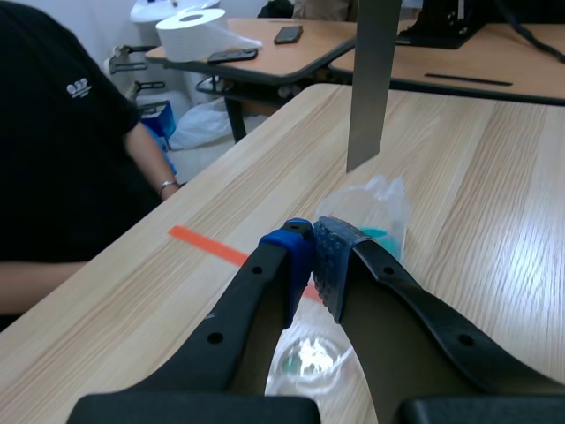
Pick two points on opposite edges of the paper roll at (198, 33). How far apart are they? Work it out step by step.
Physical size: about 22.4 cm
Edges: (161, 41), (227, 27)
Apparent size = sqrt((227 - 161)^2 + (41 - 27)^2) = 67 px
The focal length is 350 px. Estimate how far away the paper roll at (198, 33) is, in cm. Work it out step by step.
Depth = focal length * physical size / apparent size = 350 * 22.4 / 67 = 117.0 cm
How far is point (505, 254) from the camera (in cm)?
38.8
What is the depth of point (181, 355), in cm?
6.4
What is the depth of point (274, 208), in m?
0.507
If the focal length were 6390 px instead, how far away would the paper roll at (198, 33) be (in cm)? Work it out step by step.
Depth = focal length * physical size / apparent size = 6390 * 22.4 / 67 = 2136.4 cm
